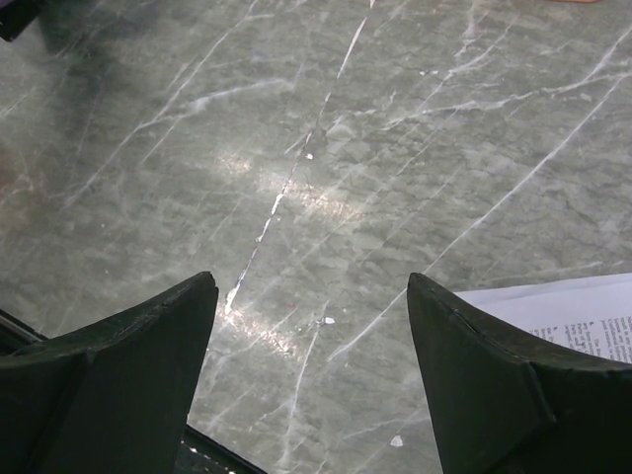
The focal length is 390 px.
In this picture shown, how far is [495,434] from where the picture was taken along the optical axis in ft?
0.238

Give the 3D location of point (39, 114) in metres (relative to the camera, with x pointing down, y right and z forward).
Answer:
(-0.125, -0.293, 0.396)

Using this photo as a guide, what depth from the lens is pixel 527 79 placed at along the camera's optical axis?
0.320m

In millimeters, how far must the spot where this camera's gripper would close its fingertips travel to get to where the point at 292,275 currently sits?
183

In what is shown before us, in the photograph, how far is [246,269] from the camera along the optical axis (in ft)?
1.110

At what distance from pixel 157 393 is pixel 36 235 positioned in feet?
1.219

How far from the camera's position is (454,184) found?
31.9 cm

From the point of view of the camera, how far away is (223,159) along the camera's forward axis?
35.5cm

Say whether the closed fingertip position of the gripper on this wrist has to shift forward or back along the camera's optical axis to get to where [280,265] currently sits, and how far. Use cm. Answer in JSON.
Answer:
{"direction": "forward", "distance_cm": 18.4}

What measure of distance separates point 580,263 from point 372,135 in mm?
192

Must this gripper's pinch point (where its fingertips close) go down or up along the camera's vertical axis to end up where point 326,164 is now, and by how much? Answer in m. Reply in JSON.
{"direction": "up", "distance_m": 0.080}

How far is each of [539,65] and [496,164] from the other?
0.092 metres

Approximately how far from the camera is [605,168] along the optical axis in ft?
0.988

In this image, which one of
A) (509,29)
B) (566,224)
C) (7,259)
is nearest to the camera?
(566,224)

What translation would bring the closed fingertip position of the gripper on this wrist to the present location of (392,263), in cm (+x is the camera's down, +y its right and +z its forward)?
(0.5, 6.2, 16.9)

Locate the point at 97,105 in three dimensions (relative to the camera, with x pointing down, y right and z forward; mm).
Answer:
(-130, -227, 386)

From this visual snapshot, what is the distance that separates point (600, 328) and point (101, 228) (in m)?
0.433

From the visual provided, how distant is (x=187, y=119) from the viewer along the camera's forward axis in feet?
1.202

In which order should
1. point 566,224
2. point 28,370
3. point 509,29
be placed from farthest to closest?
point 509,29 → point 566,224 → point 28,370

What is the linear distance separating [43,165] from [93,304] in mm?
154

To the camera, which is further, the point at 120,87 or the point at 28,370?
the point at 120,87

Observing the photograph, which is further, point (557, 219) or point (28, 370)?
point (557, 219)

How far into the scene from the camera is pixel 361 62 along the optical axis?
1.134 feet

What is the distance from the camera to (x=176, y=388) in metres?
0.110

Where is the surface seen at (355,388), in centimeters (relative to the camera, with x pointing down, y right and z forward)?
(12.3, 2.6, 31.0)

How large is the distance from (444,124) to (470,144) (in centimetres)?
2.7
